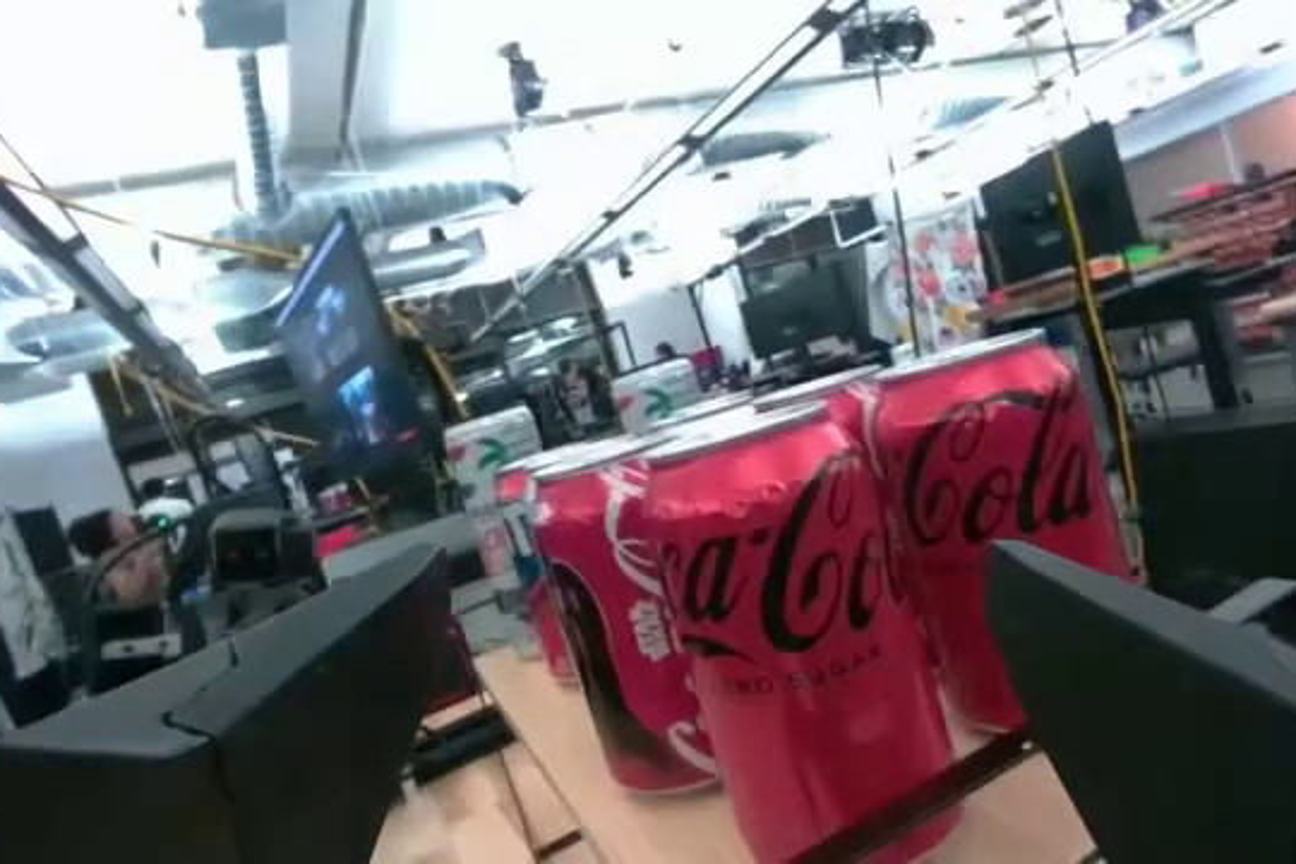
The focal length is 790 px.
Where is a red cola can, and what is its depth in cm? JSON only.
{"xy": [591, 519], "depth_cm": 26.3}
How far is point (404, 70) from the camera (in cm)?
378.2
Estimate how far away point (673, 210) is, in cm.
485.6
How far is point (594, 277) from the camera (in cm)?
480.4
